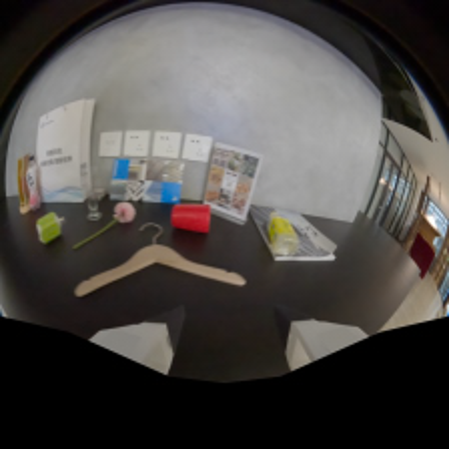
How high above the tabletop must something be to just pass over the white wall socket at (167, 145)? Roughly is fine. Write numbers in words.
Twenty-two centimetres.

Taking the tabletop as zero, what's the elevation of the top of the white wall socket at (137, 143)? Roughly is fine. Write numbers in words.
Twenty-two centimetres.

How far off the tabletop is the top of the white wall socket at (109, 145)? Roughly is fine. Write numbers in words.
Twenty-two centimetres.

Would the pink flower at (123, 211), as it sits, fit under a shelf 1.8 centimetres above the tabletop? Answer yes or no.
No.

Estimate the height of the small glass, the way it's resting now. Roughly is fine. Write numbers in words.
Seven centimetres.

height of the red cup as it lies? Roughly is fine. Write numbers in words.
Seven centimetres.

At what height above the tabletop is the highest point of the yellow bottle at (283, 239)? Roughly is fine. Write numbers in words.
Six centimetres.

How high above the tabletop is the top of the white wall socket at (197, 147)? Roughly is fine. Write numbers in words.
Twenty-two centimetres.

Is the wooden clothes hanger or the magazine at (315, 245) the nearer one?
The wooden clothes hanger.

